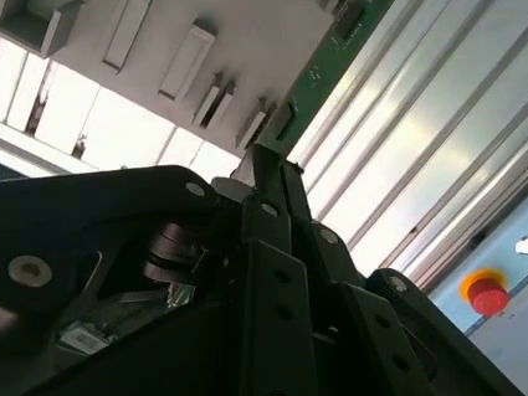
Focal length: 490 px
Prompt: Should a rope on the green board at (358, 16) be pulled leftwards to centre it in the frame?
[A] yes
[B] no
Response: A

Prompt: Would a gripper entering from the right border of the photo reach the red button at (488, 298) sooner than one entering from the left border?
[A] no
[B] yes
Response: B

